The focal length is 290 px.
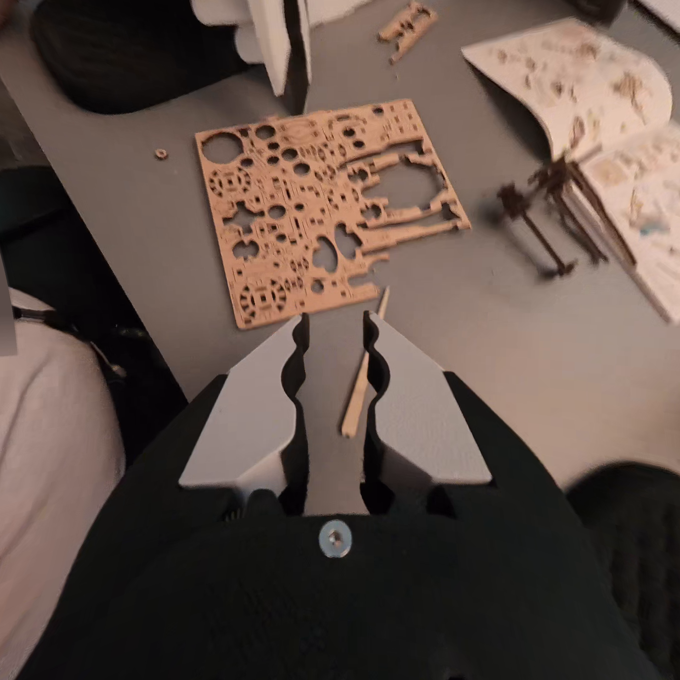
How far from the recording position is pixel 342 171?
0.223 meters

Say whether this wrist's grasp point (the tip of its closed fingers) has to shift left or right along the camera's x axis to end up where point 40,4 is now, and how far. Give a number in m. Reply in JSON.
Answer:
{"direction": "left", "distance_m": 0.235}

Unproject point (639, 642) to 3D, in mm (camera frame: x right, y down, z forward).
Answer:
(149, 151, 142)

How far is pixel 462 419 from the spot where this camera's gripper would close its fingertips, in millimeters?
90

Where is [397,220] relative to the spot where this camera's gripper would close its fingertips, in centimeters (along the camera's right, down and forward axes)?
(4.5, -7.7, 6.2)

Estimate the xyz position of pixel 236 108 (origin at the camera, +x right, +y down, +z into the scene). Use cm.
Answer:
(-8.6, -19.2, 23.7)

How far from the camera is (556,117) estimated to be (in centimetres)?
23.5

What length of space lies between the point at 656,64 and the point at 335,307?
418mm

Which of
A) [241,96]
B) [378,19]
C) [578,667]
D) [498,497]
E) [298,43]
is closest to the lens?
[578,667]

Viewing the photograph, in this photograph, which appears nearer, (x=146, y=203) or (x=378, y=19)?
(x=146, y=203)

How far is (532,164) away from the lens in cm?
24.3

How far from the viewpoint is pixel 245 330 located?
0.190 meters

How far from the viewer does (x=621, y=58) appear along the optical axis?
10.30 inches

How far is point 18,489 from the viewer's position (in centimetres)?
18.5

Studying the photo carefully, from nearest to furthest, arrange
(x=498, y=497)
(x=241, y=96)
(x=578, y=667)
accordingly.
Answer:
(x=578, y=667) → (x=498, y=497) → (x=241, y=96)

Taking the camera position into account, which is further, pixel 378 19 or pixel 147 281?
pixel 378 19

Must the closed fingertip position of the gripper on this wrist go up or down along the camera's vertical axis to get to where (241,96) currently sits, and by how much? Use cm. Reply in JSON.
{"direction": "up", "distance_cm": 19.2}

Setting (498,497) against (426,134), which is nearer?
(498,497)

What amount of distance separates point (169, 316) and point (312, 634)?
19.3 cm

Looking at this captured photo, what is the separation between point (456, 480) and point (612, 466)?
0.637 ft

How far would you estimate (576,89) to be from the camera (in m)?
0.245

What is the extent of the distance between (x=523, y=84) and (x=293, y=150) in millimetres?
212

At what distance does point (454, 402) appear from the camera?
0.272 ft

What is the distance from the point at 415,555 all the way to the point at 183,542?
0.131 feet

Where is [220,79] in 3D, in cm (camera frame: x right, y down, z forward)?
(-10.1, -22.1, 24.2)

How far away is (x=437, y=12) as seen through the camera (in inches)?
11.22

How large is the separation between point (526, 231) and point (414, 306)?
0.375 feet
